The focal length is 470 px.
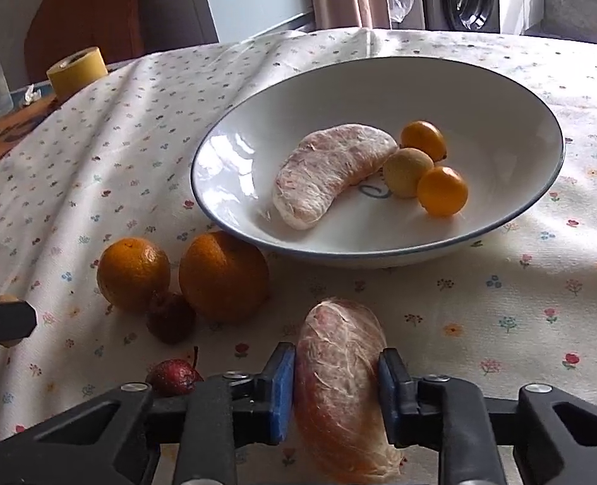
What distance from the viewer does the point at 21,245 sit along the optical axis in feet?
1.043

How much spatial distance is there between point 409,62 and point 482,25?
1.786 meters

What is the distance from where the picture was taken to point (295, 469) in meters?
0.161

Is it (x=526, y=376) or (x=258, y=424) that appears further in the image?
(x=526, y=376)

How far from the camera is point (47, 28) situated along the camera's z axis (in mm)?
1110

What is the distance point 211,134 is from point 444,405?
241 millimetres

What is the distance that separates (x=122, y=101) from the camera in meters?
0.460

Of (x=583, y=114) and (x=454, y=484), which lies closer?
(x=454, y=484)

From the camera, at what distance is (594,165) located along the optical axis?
25.0cm

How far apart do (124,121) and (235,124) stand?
0.178m

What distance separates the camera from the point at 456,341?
7.35 inches

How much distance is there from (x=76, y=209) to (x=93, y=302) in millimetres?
95

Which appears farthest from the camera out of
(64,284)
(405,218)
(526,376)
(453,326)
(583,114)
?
(583,114)

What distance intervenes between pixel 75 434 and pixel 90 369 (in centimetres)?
15.9

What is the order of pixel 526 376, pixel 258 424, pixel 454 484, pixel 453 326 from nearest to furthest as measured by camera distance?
pixel 454 484 → pixel 258 424 → pixel 526 376 → pixel 453 326

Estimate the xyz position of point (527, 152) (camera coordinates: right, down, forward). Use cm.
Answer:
(12.6, -5.0, 23.5)

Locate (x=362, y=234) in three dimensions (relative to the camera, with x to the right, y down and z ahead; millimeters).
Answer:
(33, -4, 240)

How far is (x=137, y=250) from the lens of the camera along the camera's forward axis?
8.99 inches

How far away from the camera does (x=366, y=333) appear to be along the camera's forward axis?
0.137 m

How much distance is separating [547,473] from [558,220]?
196mm

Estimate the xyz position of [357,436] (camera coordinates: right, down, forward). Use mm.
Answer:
(14, 50, 113)

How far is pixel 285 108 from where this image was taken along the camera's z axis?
322 mm

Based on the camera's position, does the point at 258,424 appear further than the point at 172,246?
No
